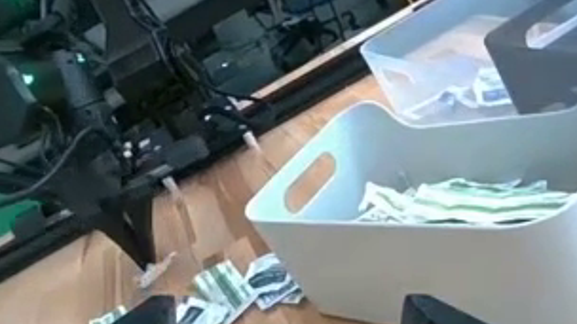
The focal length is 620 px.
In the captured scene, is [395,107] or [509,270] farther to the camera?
[395,107]

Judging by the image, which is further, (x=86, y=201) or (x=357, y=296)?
(x=86, y=201)

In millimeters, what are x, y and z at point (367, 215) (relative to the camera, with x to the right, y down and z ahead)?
(46, 32, 370)

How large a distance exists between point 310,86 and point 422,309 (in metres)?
0.708

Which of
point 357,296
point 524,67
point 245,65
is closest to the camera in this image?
point 357,296

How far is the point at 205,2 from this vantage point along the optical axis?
1.105 m

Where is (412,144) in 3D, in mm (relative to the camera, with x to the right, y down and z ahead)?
(85, -11, 433)

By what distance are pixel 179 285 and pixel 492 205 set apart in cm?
27.6

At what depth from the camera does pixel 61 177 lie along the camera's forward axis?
0.469 metres

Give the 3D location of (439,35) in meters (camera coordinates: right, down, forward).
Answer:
(0.134, -0.113, 0.575)

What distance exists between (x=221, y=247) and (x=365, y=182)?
156 millimetres

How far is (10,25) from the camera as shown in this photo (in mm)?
487

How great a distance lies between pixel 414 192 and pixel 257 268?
15.3 centimetres

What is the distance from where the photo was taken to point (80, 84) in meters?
0.504

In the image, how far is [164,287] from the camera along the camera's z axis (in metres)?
0.518

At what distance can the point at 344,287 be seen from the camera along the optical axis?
13.66 inches

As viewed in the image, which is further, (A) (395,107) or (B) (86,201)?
(A) (395,107)

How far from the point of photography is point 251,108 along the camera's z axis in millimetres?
801

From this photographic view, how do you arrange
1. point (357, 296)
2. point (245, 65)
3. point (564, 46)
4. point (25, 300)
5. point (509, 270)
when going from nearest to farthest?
point (509, 270) < point (357, 296) < point (564, 46) < point (25, 300) < point (245, 65)

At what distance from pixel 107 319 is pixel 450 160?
31.3 cm

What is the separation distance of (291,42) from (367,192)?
319.6 cm

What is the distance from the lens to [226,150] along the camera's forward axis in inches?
29.56

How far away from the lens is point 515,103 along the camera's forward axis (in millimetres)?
440
